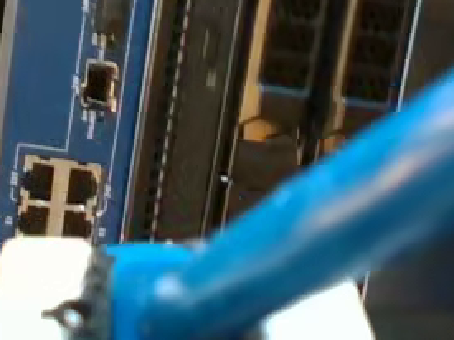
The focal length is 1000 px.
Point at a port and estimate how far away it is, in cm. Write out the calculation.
Location: (99, 73)
Opposite edges: (98, 109), (101, 61)
Size in the image = √((101 − 98)² + (109 − 61)²) = 48 px
Actual size ≈ 1.5 cm
Distance = focal length × actual size ÷ size in the image = 1000 × 1.5 ÷ 48 = 31.2 cm
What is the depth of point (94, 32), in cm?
32.6
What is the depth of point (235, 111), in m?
0.33
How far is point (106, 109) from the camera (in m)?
0.33
